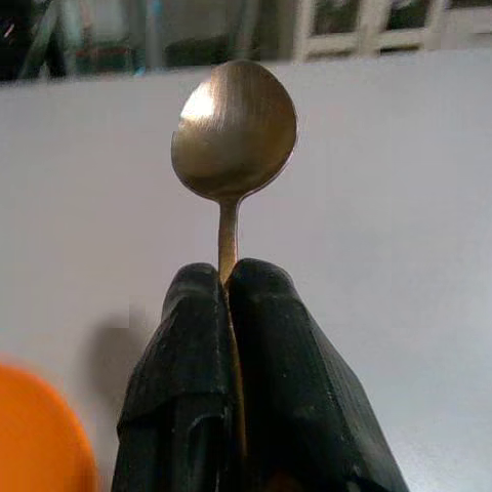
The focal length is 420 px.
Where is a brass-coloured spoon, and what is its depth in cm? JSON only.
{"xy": [233, 133], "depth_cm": 12.8}
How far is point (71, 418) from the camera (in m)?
0.143
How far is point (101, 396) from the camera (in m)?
0.158
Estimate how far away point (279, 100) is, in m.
0.126
